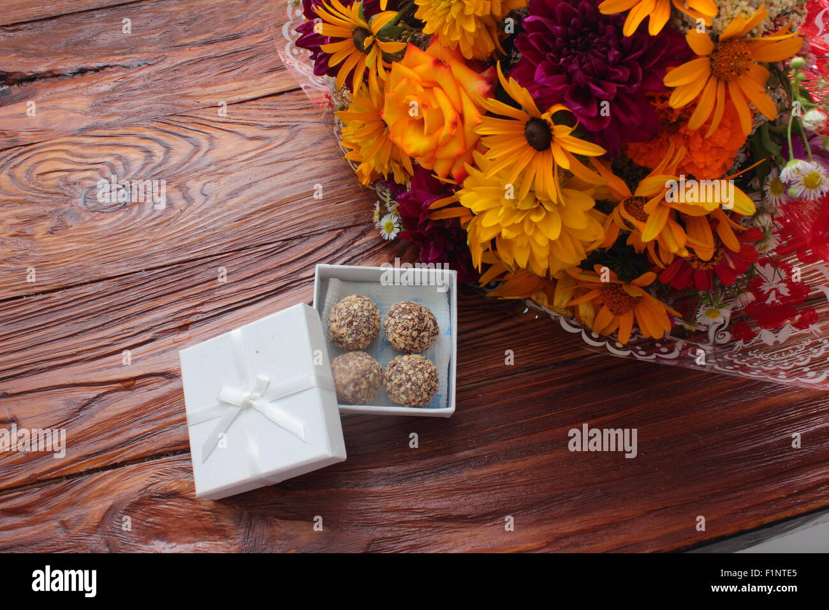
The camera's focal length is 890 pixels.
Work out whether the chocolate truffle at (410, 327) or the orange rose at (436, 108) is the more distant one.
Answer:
the chocolate truffle
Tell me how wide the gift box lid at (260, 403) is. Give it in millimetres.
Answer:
about 94 mm
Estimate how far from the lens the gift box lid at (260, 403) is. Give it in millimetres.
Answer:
about 477 mm
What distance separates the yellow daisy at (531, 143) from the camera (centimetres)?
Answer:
about 40.7 cm
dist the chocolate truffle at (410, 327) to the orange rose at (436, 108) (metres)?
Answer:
about 0.130 m
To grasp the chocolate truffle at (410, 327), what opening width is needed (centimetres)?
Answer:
about 3.0 cm
